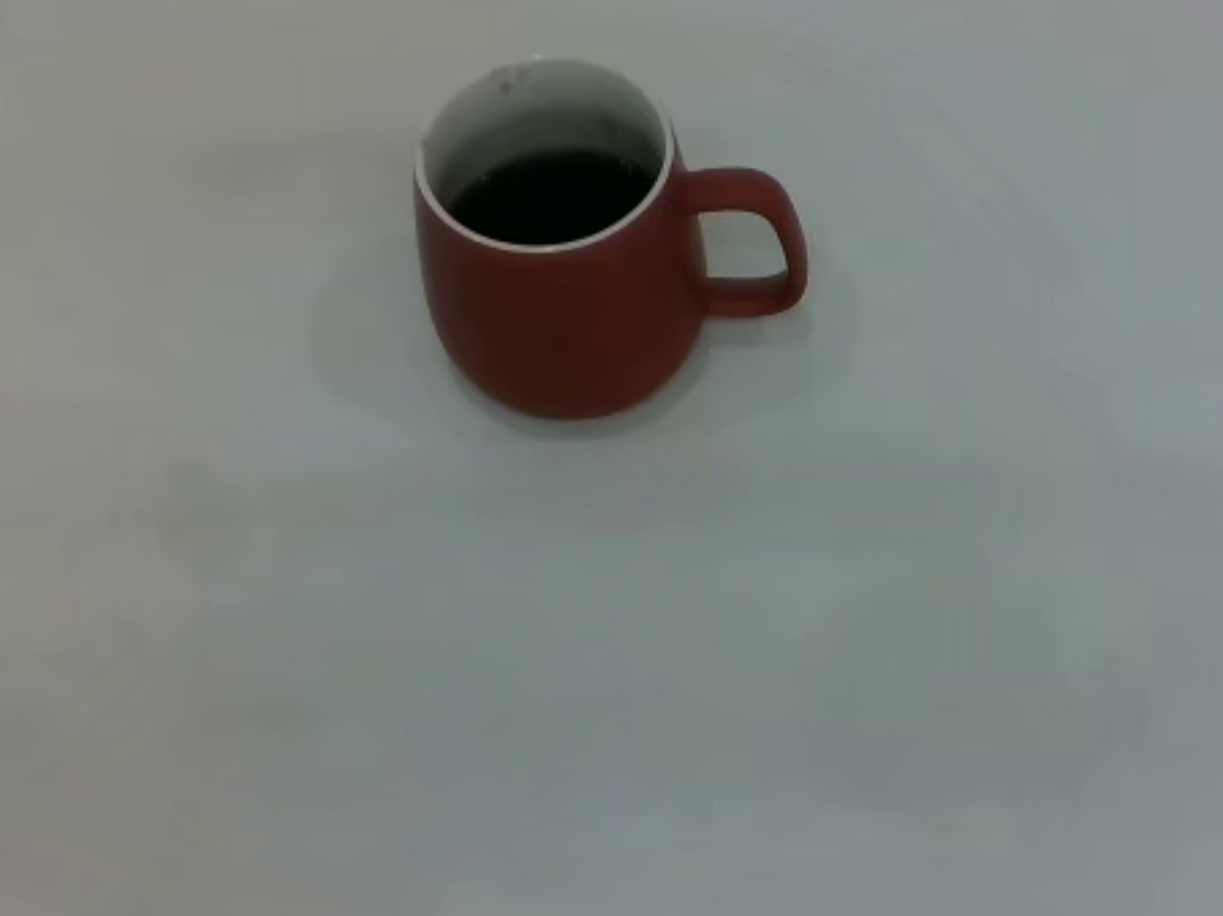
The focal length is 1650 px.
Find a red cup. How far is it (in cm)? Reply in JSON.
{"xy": [566, 248], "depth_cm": 49.0}
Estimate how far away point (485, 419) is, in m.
0.569
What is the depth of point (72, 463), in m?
0.558
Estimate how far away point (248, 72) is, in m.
0.647
